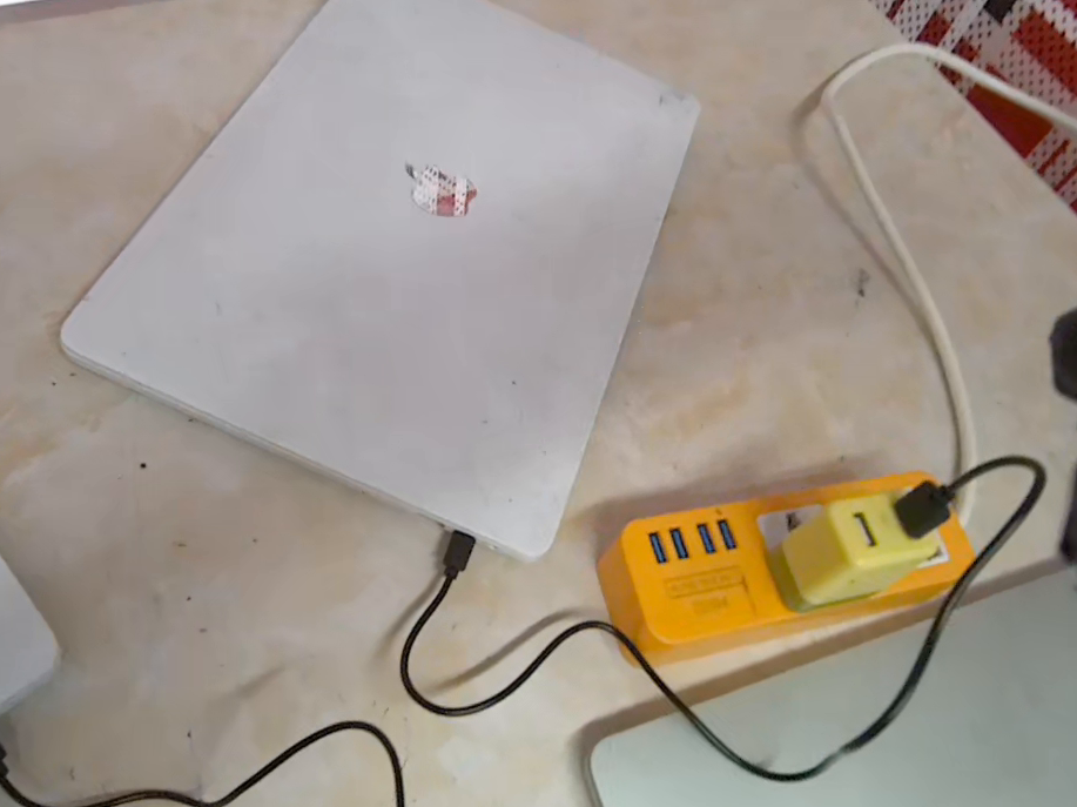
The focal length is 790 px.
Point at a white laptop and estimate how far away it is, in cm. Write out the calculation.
Position in the image: (375, 290)
Endpoints: (207, 148), (623, 330)
Size in the image = √((623 − 207)² + (330 − 148)²) = 454 px
Actual size ≈ 21.2 cm
Depth = focal length × actual size / size in the image = 790 × 21.2 / 454 = 36.9 cm
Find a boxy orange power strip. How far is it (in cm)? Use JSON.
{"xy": [695, 579], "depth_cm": 30.7}
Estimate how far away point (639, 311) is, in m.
0.403
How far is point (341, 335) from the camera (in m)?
0.342
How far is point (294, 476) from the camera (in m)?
0.321
